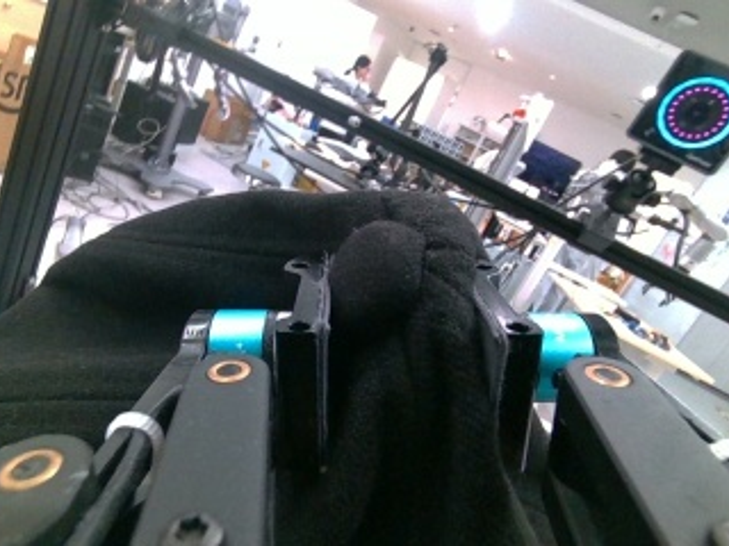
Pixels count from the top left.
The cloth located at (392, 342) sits 3.7 inches from the camera.
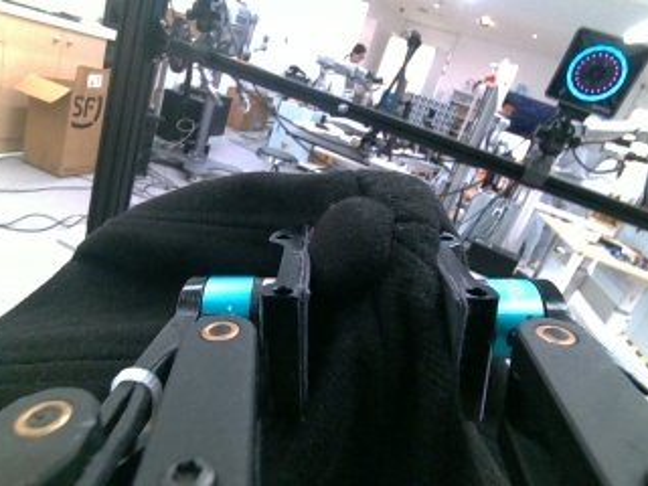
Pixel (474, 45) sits 209.2 inches from the camera.
